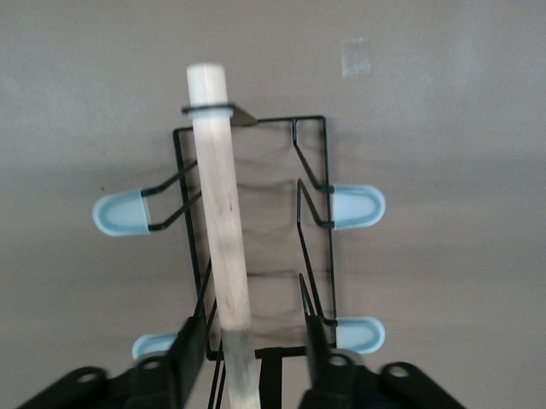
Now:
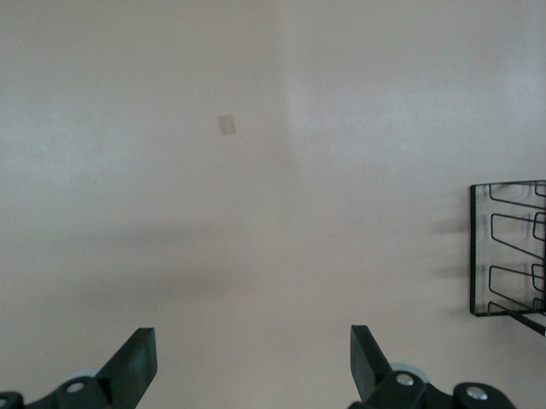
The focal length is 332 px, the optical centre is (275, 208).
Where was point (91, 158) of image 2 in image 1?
[98, 108]
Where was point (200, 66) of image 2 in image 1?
out of view
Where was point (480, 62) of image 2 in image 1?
out of view
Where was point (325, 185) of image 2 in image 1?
[521, 183]
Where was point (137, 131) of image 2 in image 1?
[185, 62]
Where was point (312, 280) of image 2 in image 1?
[467, 340]
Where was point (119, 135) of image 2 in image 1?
[149, 68]
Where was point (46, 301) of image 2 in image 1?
[24, 346]
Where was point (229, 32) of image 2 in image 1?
out of view
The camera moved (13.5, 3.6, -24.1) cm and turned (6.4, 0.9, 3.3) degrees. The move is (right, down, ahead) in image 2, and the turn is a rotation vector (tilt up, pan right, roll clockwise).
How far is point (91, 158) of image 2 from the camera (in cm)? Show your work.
Match in image 1: (98, 108)
Lens distortion: small
Without the rotation = (98, 108) rotated by (-6.4, -0.9, -3.3) degrees = (91, 157)
Parallax in y = 157 − 158 = -1 px, too small to triangulate
Estimated depth ≈ 53.2 cm
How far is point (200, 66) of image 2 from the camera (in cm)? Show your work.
Match in image 1: out of view, so can't triangulate
Estimated depth ≈ 51.8 cm
